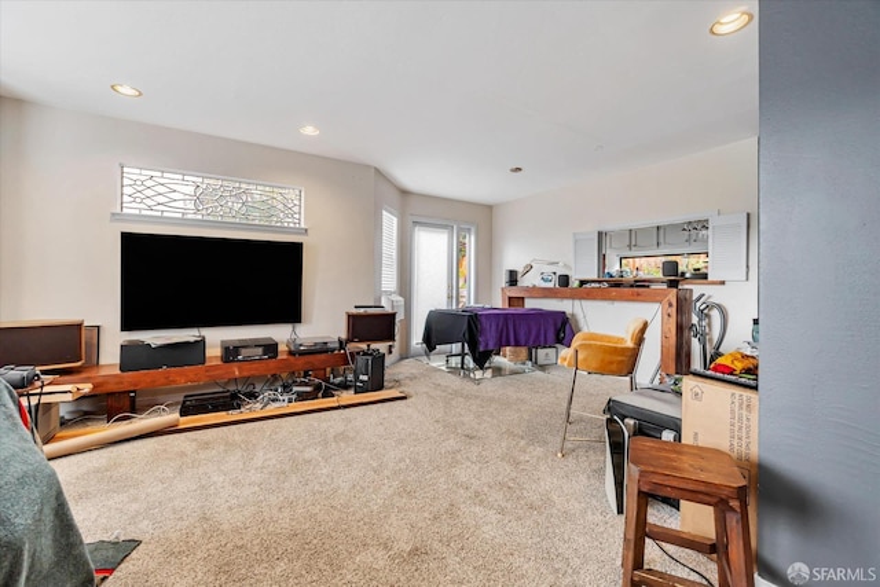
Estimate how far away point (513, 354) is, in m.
4.883
